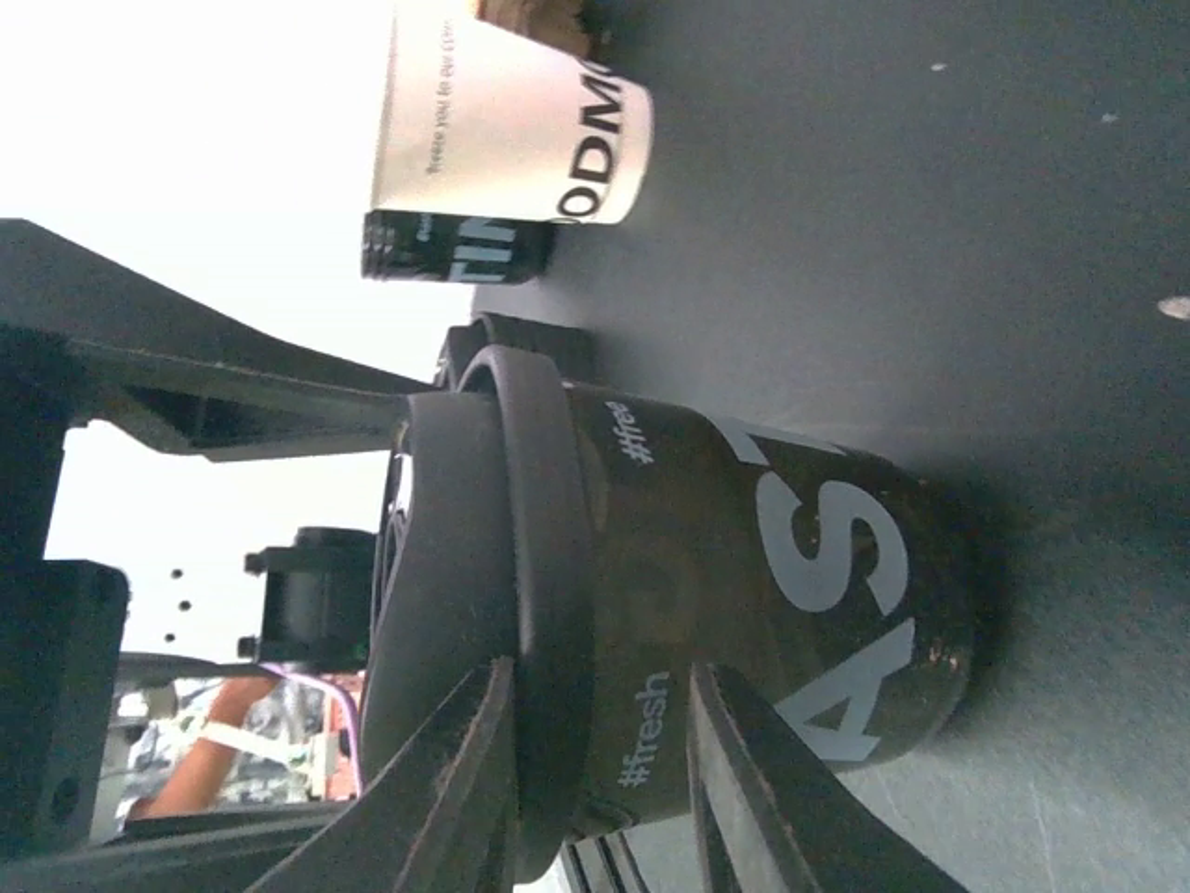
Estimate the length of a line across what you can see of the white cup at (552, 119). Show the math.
Actual size ≈ 10.9 cm
Edge pixels: (384, 102), (651, 129)
Size in the image = √((651 - 384)² + (129 - 102)²) = 268 px
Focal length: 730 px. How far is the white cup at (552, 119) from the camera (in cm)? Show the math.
Depth = focal length × actual size / size in the image = 730 × 10.9 / 268 = 29.7 cm
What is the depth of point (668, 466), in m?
0.112
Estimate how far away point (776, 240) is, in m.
0.213
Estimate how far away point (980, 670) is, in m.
0.137
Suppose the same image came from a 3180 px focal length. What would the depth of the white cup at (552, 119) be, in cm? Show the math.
Depth = focal length × actual size / size in the image = 3180 × 10.9 / 268 = 129.3 cm
